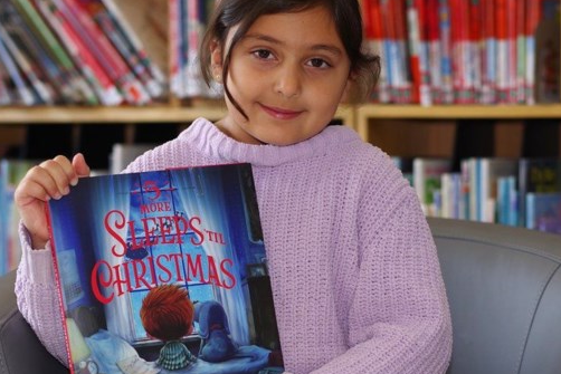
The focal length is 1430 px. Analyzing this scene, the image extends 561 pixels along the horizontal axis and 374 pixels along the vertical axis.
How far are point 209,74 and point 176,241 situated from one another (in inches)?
11.5

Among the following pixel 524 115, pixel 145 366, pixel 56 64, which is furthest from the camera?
pixel 56 64

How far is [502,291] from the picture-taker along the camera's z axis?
1.83 meters

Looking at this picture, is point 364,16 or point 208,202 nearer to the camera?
point 208,202

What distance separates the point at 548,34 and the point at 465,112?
0.21 metres

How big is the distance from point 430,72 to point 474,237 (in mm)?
796

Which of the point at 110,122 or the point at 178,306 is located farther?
the point at 110,122

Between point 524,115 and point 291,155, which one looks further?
point 524,115

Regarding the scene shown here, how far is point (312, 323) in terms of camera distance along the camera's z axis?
5.38ft

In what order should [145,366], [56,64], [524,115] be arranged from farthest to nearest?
1. [56,64]
2. [524,115]
3. [145,366]

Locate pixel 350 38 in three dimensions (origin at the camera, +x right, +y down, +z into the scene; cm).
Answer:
(8, -17, 168)

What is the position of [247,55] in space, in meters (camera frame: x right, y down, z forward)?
(-0.04, -0.15, 1.65)

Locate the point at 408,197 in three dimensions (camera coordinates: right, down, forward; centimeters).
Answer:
(15, 1, 166)

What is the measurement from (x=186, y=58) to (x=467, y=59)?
0.57 metres

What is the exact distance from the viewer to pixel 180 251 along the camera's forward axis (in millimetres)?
1563

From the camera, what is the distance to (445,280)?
1885mm

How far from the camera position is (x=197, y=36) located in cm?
280

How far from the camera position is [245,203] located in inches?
62.8

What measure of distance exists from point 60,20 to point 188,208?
4.88 feet

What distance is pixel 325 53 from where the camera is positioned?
1643 millimetres

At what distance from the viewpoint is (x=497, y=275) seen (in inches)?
72.4

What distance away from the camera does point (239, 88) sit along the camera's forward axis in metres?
1.66

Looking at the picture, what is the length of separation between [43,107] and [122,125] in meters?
0.29
